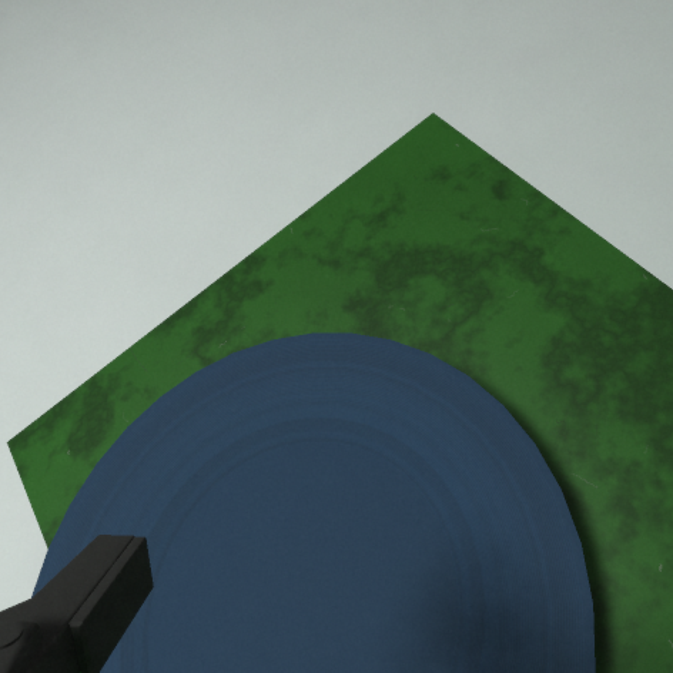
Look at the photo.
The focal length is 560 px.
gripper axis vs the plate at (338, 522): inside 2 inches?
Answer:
no
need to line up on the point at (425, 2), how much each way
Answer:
right 0.1 inches, then up 7.0 inches
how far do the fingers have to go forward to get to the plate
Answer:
4.6 inches
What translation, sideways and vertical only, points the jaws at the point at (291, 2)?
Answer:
left 3.9 inches, then up 7.4 inches
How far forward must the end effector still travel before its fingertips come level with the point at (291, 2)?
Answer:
15.2 inches
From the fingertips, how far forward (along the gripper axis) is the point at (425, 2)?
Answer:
13.7 inches
